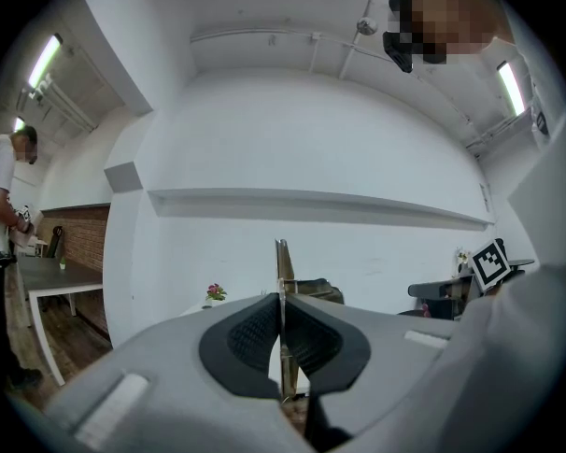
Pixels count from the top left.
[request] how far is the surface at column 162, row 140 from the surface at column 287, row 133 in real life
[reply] 39.4 inches
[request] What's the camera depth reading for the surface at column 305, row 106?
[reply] It's 38.6 inches away.
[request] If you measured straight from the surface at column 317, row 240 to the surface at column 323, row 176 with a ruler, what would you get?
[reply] That's roughly 16.6 inches.
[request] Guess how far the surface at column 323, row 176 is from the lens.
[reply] It's 33.6 inches away.
